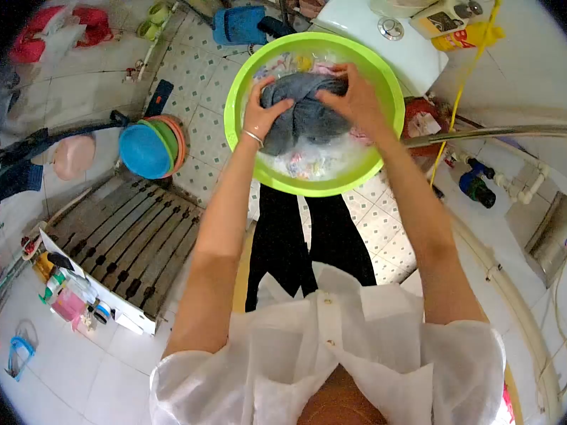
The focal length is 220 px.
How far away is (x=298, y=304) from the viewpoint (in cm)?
25.5

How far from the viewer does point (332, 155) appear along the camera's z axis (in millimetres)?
604

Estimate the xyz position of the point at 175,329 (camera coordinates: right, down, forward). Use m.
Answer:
(-0.135, 0.141, 0.215)

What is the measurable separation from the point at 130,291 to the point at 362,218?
1306 mm

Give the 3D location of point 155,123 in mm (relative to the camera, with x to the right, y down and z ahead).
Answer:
(-665, -468, 922)

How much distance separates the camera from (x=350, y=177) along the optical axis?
63.4 cm

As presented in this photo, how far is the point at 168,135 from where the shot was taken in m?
0.97

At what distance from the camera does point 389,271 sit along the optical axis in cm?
155.0

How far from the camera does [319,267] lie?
0.43m

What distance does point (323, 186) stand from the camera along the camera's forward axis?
63.9 cm

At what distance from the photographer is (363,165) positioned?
2.036ft

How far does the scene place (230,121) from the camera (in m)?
0.52

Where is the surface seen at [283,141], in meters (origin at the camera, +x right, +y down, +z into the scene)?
(-0.002, -0.167, 0.492)
